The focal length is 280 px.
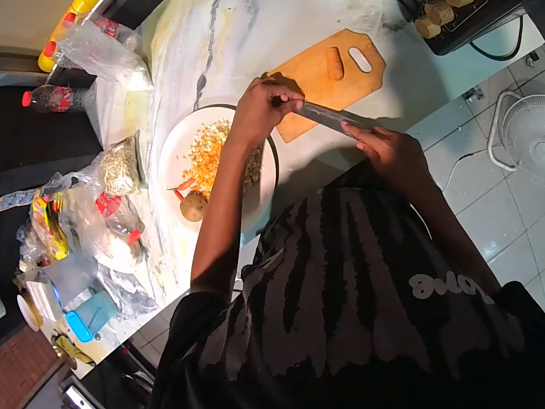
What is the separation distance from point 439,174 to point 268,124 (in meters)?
1.220

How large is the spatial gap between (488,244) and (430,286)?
1.602 m

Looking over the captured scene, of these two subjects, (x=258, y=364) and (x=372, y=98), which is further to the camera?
(x=372, y=98)

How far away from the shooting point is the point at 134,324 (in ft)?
2.355

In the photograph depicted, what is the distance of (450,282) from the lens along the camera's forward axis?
201 millimetres

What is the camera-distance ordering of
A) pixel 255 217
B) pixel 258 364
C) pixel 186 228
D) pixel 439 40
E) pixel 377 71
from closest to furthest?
pixel 258 364 → pixel 439 40 → pixel 377 71 → pixel 255 217 → pixel 186 228

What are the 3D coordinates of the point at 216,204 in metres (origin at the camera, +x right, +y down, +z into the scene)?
(-0.087, -0.001, 0.421)

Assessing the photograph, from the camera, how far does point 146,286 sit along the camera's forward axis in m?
0.668

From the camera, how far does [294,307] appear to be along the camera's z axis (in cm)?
21.5

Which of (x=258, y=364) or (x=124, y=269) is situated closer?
(x=258, y=364)

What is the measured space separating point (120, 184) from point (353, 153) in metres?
0.490

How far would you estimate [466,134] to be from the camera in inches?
46.14

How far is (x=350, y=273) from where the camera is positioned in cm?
24.3

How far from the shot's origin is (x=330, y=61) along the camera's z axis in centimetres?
43.1

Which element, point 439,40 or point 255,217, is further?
point 255,217

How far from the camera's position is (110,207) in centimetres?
59.9

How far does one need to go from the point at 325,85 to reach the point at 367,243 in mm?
312

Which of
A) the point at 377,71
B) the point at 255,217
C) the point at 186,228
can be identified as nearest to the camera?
the point at 377,71

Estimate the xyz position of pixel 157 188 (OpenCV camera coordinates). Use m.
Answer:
(-0.262, -0.037, 0.587)

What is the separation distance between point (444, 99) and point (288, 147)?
31.9 centimetres

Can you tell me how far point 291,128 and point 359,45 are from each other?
0.202 m

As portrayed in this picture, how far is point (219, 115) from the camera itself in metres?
0.516

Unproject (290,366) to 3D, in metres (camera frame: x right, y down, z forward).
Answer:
(0.008, 0.110, 0.167)
